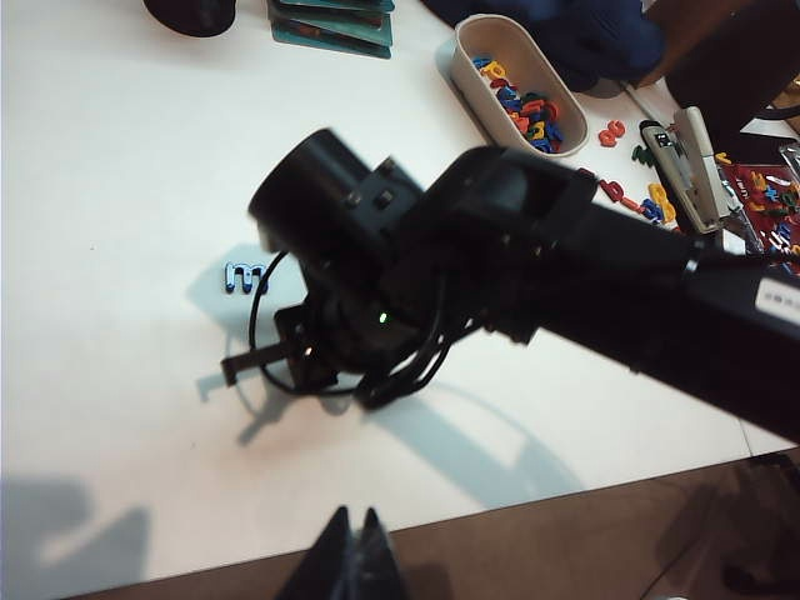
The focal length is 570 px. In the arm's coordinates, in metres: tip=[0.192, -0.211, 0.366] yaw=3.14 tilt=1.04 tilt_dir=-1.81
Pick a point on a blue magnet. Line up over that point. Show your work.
Blue magnet: at (245, 276)
Going straight down, the gripper lands at: (195, 581)
Gap right in the picture: about -0.005 m (measured parallel to the ground, though from here the point appears right of the landing spot)
Gap up in the picture: about 0.224 m
Picture right, in the arm's axes = (cos(yaw), sin(yaw)) = (cos(3.14), sin(3.14)) = (-1.000, 0.002)
Picture up, in the arm's axes = (-sin(yaw), cos(yaw)) = (-0.002, -1.000)
Move = gap right * picture right + gap up * picture up = -0.005 * (-1.000, 0.002) + 0.224 * (-0.002, -1.000) = (0.005, -0.224) m
New position = tip + move = (0.192, -0.211) + (0.005, -0.224) = (0.197, -0.435) m
Distance to move = sqrt(0.005^2 + (-0.224)^2) = 0.224 m
Already lined up (within 0.02 m)? 0.224 >= 0.02, so no
